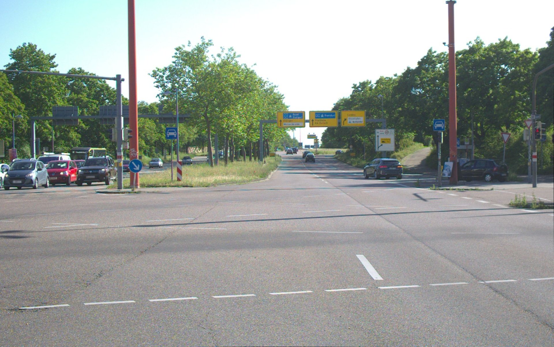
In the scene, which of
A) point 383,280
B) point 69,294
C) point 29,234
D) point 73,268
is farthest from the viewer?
point 29,234

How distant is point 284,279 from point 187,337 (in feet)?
13.5

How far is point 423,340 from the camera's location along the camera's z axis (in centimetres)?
853

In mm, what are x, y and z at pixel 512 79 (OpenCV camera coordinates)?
(17319, -6496, 72015)

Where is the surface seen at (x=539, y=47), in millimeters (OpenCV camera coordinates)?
(19441, -8937, 72689)

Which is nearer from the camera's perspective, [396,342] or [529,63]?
[396,342]

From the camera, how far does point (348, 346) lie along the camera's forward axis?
8.29 m

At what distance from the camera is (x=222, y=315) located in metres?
9.87

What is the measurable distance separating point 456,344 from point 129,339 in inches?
111

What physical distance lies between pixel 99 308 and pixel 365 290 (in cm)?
325

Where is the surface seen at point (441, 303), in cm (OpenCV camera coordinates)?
(180, 144, 1074)

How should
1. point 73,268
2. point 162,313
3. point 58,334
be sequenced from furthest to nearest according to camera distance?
point 73,268
point 162,313
point 58,334

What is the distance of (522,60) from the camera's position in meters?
72.1

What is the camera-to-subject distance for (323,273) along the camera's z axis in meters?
13.3

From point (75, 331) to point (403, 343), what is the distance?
295 centimetres

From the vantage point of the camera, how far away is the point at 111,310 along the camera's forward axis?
10.3 meters

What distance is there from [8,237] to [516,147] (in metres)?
63.8

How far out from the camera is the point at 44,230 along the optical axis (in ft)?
67.0

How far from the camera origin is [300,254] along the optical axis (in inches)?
617

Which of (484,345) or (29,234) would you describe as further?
(29,234)

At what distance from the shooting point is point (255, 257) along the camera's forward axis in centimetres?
1516

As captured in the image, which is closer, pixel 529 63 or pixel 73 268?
pixel 73 268

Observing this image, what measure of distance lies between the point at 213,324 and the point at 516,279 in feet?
16.5
